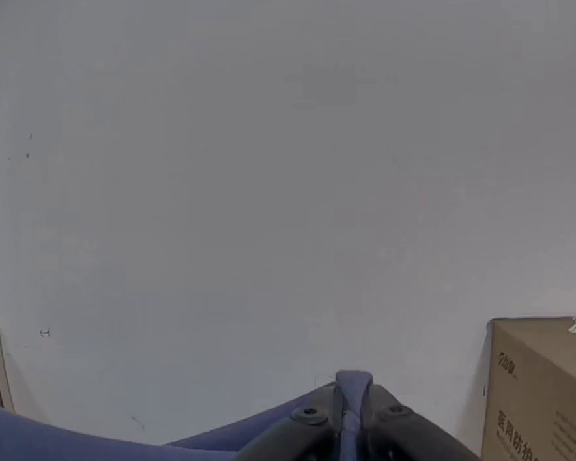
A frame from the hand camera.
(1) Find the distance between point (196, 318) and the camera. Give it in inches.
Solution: Estimated at 35.3 inches.
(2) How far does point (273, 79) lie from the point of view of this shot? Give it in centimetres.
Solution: Estimated at 87.3 centimetres.
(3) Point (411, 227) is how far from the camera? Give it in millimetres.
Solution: It's 804 millimetres away.
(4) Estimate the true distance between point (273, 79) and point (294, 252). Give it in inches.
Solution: They're about 16.8 inches apart.
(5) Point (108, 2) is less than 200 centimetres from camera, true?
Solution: yes
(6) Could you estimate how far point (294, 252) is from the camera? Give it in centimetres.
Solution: About 85.4 centimetres.
